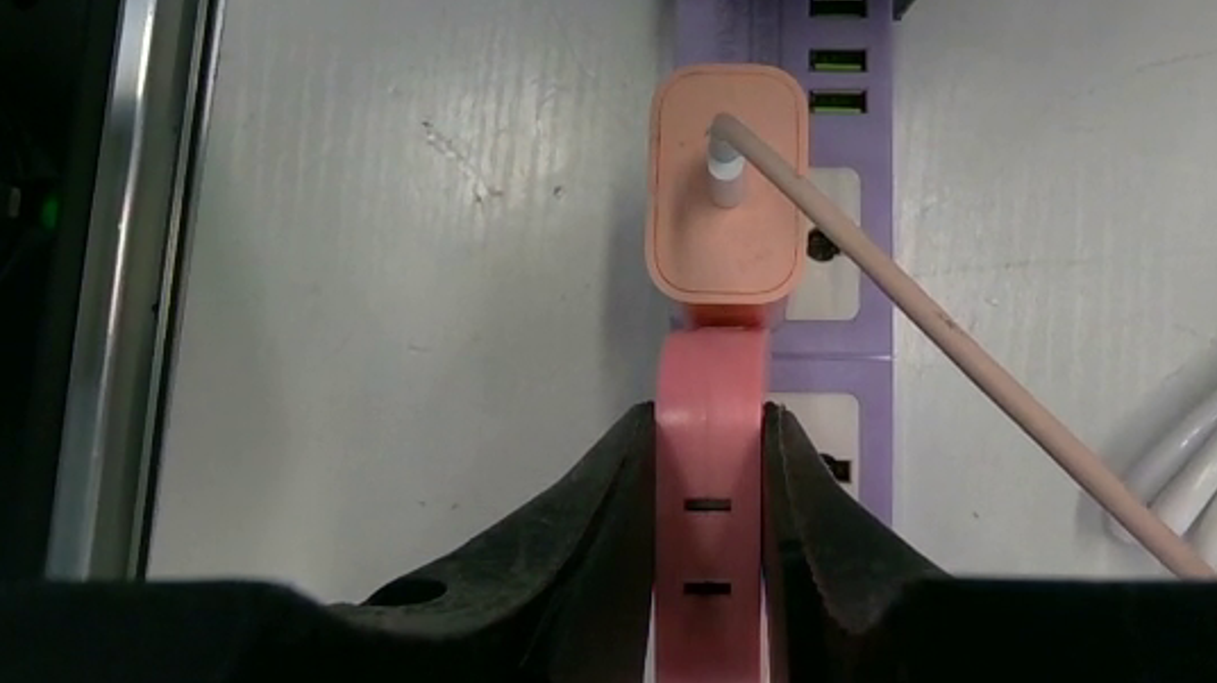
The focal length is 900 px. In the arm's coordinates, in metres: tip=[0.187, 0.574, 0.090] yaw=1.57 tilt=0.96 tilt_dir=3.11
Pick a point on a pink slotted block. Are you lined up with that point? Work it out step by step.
Pink slotted block: pixel (709, 650)
Going straight down, the gripper lands at: (710, 414)
Error right in the picture ≈ 0.000 m
Error up in the picture ≈ -0.007 m
Picture right, in the arm's axes = (cos(yaw), sin(yaw)) = (cos(1.57), sin(1.57)) = (0.001, 1.000)
Picture up, in the arm's axes = (-sin(yaw), cos(yaw)) = (-1.000, 0.001)
Move = error right · picture right + error up · picture up = 0.000 · (0.001, 1.000) + (-0.007) · (-1.000, 0.001) = (0.007, 0.000) m
New position = tip + move = (0.187, 0.574) + (0.007, 0.000) = (0.194, 0.574) m
Distance to move = √(0.007² + 0.000²) = 0.007 m
Lined up (within 0.02 m)? 0.007 < 0.02, so yes
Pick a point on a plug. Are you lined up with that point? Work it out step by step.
Plug: pixel (725, 218)
Going straight down, the gripper lands at: (710, 414)
Error right in the picture ≈ 0.002 m
Error up in the picture ≈ 0.034 m
Picture right, in the arm's axes = (cos(yaw), sin(yaw)) = (cos(1.57), sin(1.57)) = (0.001, 1.000)
Picture up, in the arm's axes = (-sin(yaw), cos(yaw)) = (-1.000, 0.001)
Move = error right · picture right + error up · picture up = 0.002 · (0.001, 1.000) + 0.034 · (-1.000, 0.001) = (-0.034, 0.002) m
New position = tip + move = (0.187, 0.574) + (-0.034, 0.002) = (0.153, 0.576) m
Distance to move = √((-0.034)² + 0.002²) = 0.034 m
Lined up (within 0.02 m)? 0.034 ≥ 0.02, so no
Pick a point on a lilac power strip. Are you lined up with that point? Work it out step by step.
Lilac power strip: pixel (852, 3)
Going straight down, the gripper lands at: (710, 414)
Error right in the picture ≈ 0.032 m
Error up in the picture ≈ 0.093 m
Picture right, in the arm's axes = (cos(yaw), sin(yaw)) = (cos(1.57), sin(1.57)) = (0.001, 1.000)
Picture up, in the arm's axes = (-sin(yaw), cos(yaw)) = (-1.000, 0.001)
Move = error right · picture right + error up · picture up = 0.032 · (0.001, 1.000) + 0.093 · (-1.000, 0.001) = (-0.093, 0.032) m
New position = tip + move = (0.187, 0.574) + (-0.093, 0.032) = (0.094, 0.606) m
Distance to move = √((-0.093)² + 0.032²) = 0.098 m
Lined up (within 0.02 m)? 0.098 ≥ 0.02, so no
